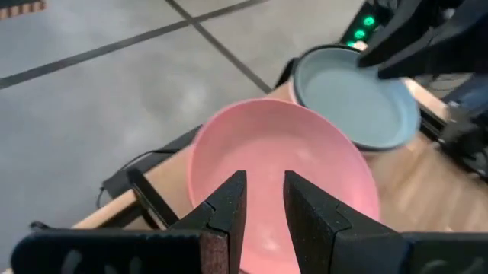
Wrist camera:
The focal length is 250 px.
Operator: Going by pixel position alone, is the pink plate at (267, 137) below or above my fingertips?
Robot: above
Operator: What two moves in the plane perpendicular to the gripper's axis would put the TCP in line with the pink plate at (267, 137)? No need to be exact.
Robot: 1 in to the right, then 2 in down
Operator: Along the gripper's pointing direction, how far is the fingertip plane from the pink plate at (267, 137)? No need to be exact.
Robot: 8 in
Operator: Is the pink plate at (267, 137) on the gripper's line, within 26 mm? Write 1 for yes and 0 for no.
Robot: 0
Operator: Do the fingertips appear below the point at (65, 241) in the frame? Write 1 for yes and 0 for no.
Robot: 0
